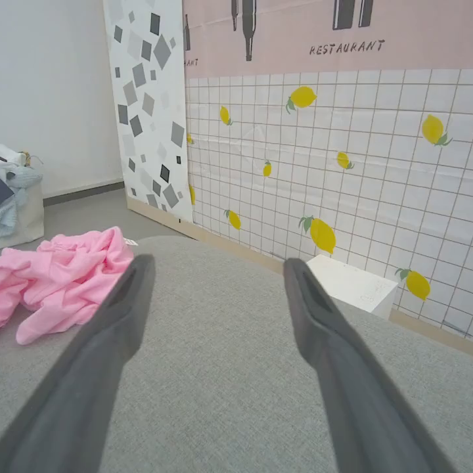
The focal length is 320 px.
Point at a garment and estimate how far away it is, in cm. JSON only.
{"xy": [59, 278], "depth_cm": 32.1}
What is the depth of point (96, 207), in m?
1.780
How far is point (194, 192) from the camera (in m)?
1.256
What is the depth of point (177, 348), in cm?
30.2
